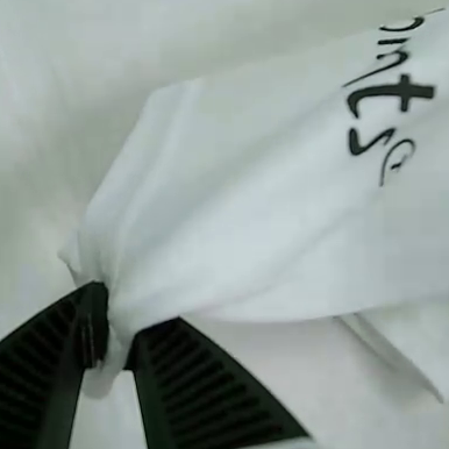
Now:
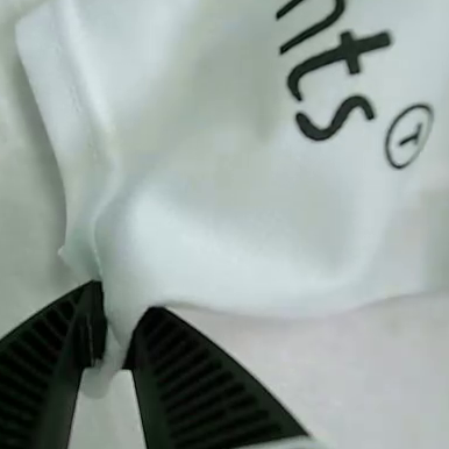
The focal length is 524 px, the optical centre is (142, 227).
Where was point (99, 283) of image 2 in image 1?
on the gripper
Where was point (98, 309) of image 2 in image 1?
on the gripper
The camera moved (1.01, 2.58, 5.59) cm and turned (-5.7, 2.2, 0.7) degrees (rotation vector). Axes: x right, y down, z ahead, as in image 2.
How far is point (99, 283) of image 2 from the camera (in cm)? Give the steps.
Same point in image 1: it moves with the camera, so can't triangulate
Depth by eye ≈ 13.7 cm
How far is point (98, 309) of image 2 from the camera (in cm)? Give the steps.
Same point in image 1: it moves with the camera, so can't triangulate
Depth by eye ≈ 12.9 cm
